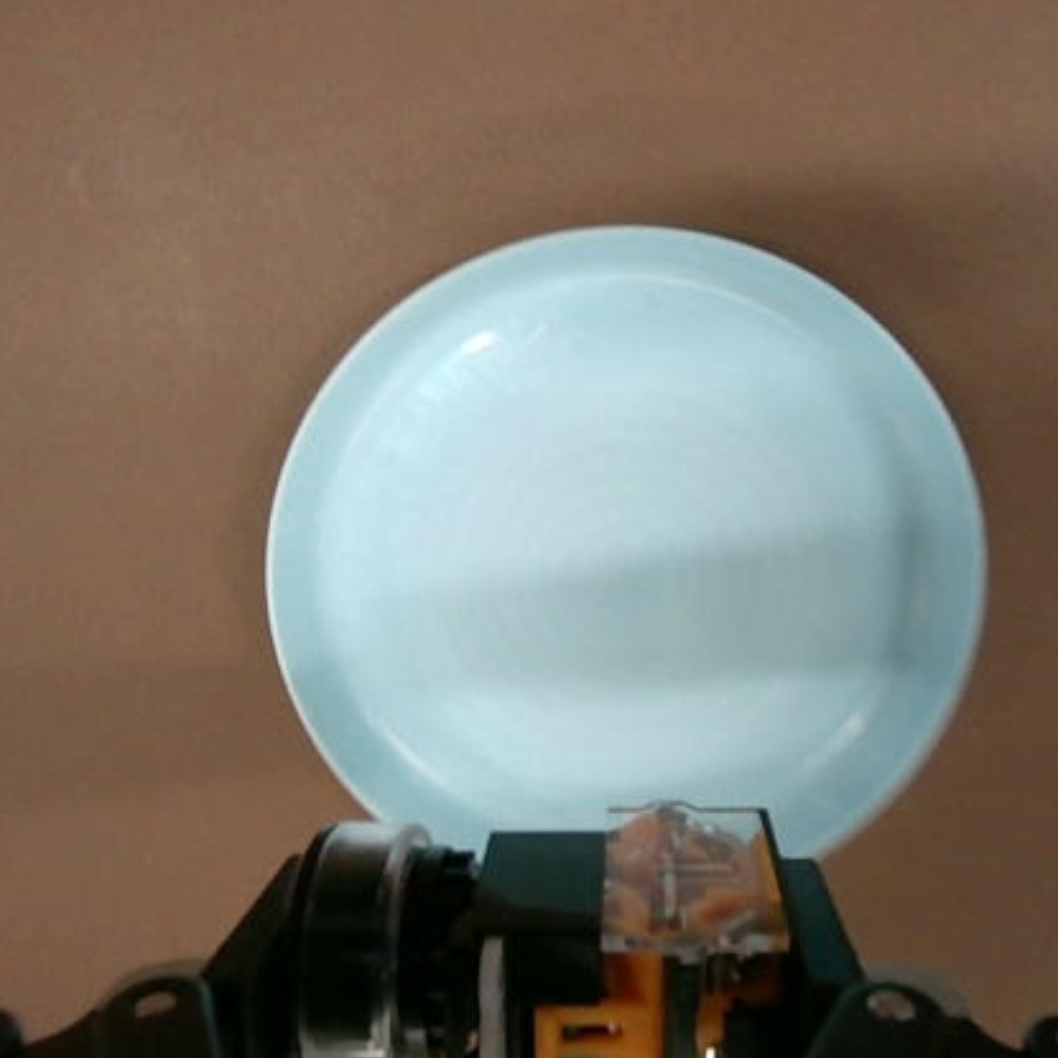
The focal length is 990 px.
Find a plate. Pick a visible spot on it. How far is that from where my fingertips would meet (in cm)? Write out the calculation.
Where the fingertips would meet: pixel (550, 932), depth ≈ 16.4 cm
Plate: pixel (630, 523), depth ≈ 26.4 cm
Ahead = object depth - fingertip depth = 26.4 - 16.4 = 10.0 cm
Right of the fingertips ≈ 1.5 cm
Down from the fingertips ≈ -7.2 cm
Total distance = √(ahead² + right² + down²) = √(10.0² + 1.5² + (-7.2)²) = 12.4 cm
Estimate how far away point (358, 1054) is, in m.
0.12
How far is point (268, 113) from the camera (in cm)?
23.9
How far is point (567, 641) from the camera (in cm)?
27.2
